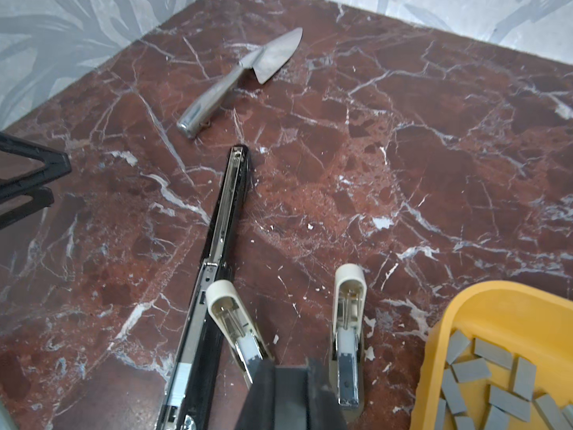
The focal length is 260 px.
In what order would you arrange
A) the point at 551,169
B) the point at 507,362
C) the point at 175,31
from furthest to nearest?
the point at 175,31
the point at 551,169
the point at 507,362

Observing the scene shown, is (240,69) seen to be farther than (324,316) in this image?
Yes

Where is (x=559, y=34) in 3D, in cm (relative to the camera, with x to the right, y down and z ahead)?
(40.9, -25.3, 40.2)

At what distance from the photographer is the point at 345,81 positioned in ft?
1.337

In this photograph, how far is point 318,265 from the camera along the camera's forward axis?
27.2cm

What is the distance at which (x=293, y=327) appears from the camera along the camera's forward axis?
0.245 m

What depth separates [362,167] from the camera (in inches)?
12.89

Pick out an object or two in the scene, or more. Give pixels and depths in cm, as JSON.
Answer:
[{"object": "stapler", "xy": [217, 246], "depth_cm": 26.3}, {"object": "staples", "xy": [499, 389], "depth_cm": 20.3}, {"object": "tray", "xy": [532, 299], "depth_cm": 18.2}]

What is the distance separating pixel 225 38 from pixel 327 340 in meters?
0.503

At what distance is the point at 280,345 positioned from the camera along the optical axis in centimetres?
23.9

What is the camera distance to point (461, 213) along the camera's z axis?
288 mm

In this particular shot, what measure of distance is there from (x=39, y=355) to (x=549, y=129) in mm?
612

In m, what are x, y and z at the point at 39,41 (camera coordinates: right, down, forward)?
(-0.418, -0.276, 0.456)

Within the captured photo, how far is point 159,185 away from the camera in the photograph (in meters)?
0.338

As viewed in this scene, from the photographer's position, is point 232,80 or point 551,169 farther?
point 232,80

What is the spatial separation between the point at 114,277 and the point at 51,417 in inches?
4.61

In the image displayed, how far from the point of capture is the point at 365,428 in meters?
0.205

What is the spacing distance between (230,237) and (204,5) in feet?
1.738
